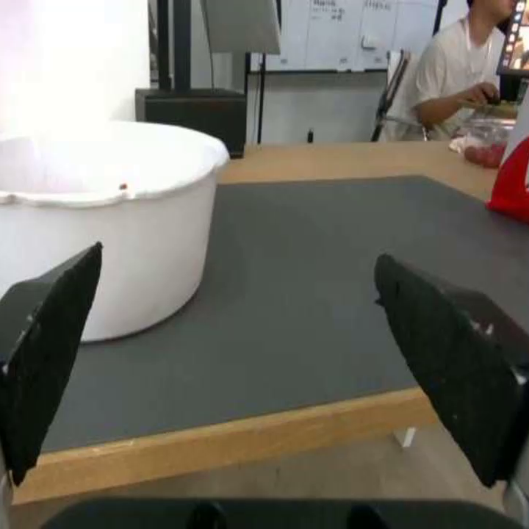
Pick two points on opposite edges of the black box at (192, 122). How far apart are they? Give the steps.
Actual span ≈ 20.8 cm
Edge pixels: (140, 121), (245, 123)
Apparent span = sqrt((245 - 140)^2 + (123 - 121)^2) = 105 px
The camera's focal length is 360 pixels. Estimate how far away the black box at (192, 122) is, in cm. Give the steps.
Depth = focal length * actual span / apparent span = 360 * 20.8 / 105 = 71.3 cm
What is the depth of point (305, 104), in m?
3.241
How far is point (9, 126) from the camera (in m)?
0.756
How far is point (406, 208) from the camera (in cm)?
52.3
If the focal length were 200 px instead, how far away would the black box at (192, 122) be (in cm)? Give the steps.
Depth = focal length * actual span / apparent span = 200 * 20.8 / 105 = 39.6 cm
